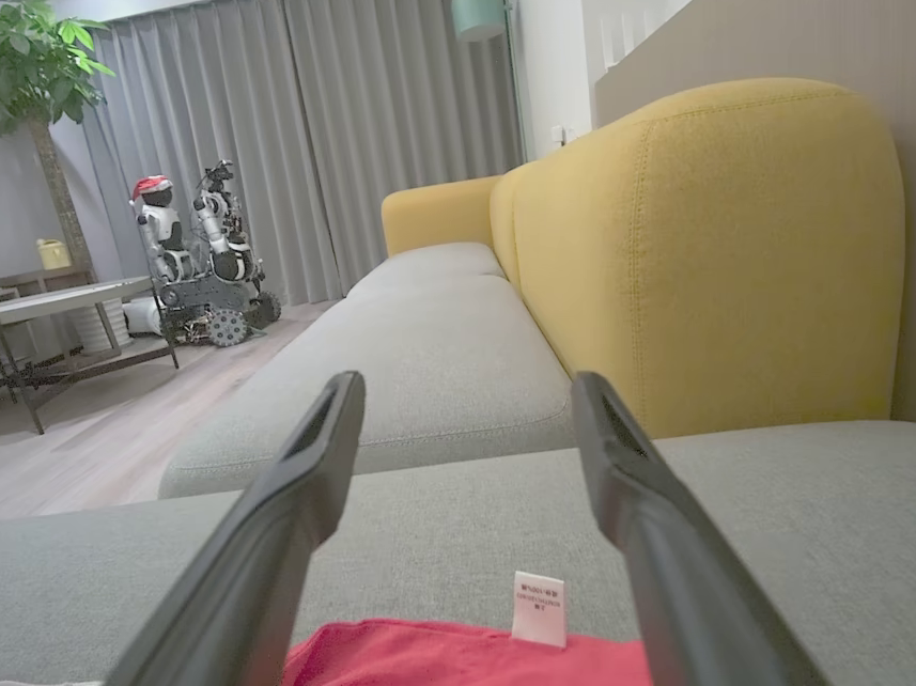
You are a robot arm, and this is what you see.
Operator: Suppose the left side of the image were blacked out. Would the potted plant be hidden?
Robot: yes
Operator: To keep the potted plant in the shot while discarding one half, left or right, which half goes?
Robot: right
